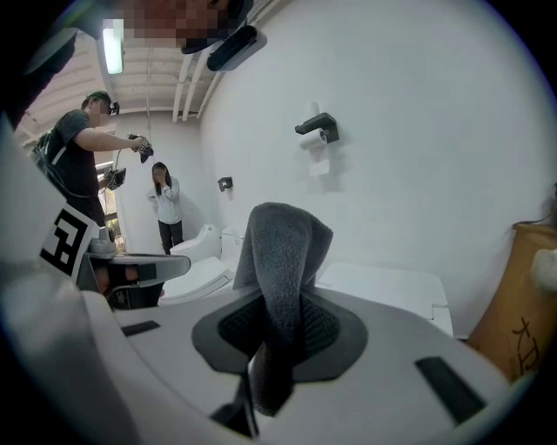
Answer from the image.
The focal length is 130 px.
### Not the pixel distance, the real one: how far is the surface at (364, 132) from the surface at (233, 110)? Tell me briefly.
I'd say 123.4 centimetres.

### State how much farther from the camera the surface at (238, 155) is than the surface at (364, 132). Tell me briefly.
The gap is 68.2 centimetres.

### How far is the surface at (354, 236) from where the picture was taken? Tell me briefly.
55.2 centimetres, roughly.

